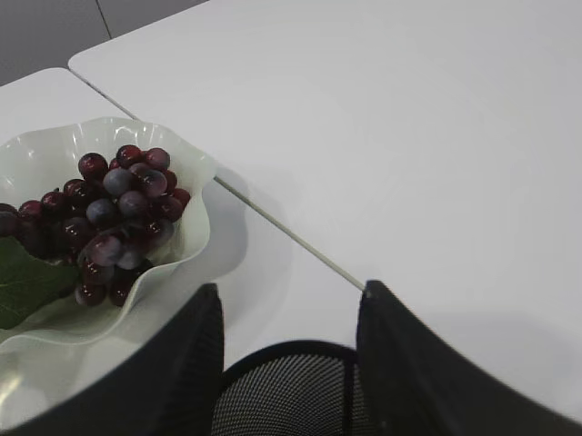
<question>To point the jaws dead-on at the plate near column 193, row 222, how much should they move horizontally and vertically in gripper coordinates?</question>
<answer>You'd move 6.2 cm to the left and 6.6 cm down.</answer>
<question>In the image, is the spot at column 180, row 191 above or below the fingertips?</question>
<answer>In the image, the spot at column 180, row 191 is above the fingertips.</answer>
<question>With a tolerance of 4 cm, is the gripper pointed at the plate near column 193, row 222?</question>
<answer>nope</answer>
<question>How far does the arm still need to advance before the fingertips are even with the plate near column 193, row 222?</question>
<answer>That'd be 17.3 cm.</answer>
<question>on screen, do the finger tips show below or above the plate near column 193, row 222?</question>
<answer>In the frame, the finger tips are below the plate near column 193, row 222.</answer>
